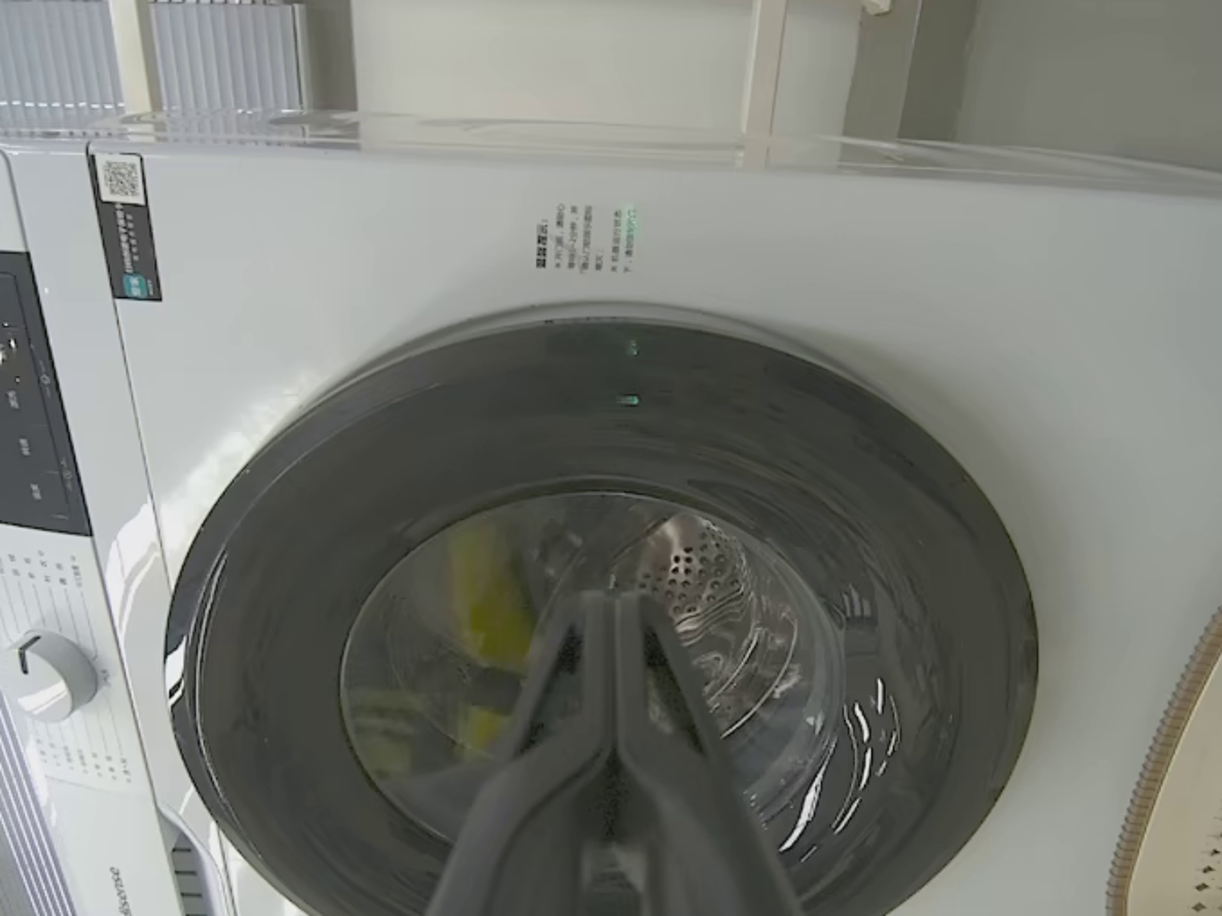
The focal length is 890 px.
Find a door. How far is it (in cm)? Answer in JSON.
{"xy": [873, 546], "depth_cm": 42.9}
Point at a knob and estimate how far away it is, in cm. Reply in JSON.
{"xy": [54, 673], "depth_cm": 49.7}
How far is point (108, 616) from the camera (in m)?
0.488
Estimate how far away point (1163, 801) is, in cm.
48.7
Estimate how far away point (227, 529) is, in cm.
39.9
